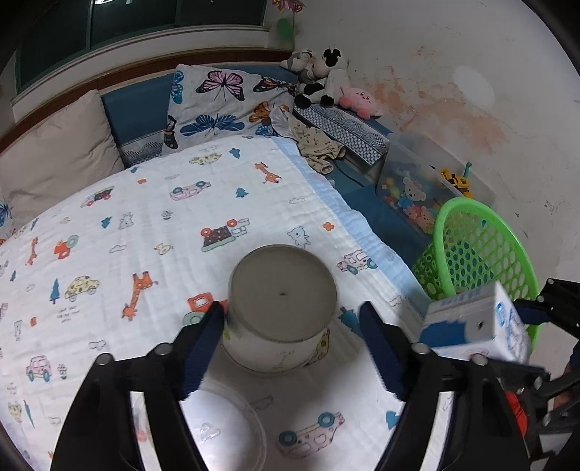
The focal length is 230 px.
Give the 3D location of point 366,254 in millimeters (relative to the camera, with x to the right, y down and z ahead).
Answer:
(82, 20, 233)

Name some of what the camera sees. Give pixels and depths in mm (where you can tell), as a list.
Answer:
- upturned paper cup (281, 305): 98 mm
- bed (108, 224): 205 mm
- clear plastic lid (225, 425)

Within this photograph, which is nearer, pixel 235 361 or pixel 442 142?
pixel 235 361

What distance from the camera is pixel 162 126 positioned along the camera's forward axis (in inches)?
30.85

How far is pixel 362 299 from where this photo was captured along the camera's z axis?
196 mm

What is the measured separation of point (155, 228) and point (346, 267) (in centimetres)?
20.7

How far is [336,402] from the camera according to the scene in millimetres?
133

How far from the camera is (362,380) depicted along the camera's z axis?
0.15 m

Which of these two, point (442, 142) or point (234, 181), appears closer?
point (234, 181)

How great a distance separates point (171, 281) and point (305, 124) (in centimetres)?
106.6

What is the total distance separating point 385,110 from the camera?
0.90 metres

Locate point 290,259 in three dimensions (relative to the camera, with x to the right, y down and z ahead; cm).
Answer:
(0.0, 1.2, 11.4)

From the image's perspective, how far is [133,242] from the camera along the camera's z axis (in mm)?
196

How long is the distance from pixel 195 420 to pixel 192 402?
1.4 centimetres

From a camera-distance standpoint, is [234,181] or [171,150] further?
[171,150]

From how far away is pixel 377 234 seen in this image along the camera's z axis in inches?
27.26

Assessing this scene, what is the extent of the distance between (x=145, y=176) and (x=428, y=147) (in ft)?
3.28

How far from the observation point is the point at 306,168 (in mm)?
324
